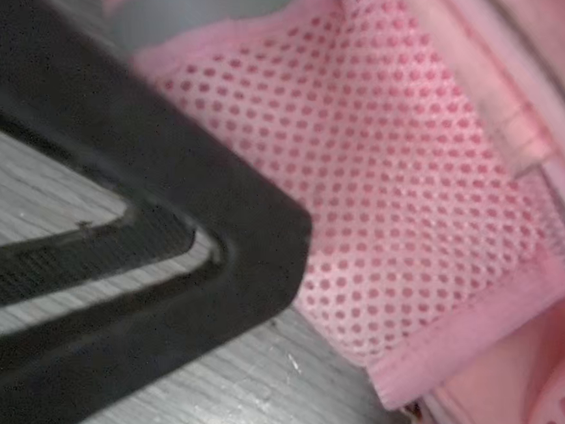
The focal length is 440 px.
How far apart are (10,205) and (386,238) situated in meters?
0.136

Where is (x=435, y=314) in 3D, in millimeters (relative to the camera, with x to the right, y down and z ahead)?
(26, 17, 71)

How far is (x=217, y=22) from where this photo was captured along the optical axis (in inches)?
3.24

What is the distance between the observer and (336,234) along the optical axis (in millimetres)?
77

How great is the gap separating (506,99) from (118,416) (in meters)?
0.139

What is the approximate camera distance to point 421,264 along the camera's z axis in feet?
0.237

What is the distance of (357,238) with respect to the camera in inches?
2.98

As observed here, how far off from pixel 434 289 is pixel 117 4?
7.3cm

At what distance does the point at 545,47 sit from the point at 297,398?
0.340ft

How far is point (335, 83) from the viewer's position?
0.269 ft

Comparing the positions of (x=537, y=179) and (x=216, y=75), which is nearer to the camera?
(x=537, y=179)

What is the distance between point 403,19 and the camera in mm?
77

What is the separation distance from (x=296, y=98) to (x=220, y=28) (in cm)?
1.6

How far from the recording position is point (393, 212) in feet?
0.249

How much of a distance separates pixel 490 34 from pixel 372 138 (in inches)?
0.99

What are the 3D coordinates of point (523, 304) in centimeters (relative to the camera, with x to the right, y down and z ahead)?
(4.2, 1.5, 6.9)

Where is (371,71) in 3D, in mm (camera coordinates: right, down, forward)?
(17, -24, 81)

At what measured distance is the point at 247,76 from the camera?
0.081 m

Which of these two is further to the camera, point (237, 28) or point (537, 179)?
point (237, 28)

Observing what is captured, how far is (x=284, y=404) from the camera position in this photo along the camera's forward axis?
126 millimetres
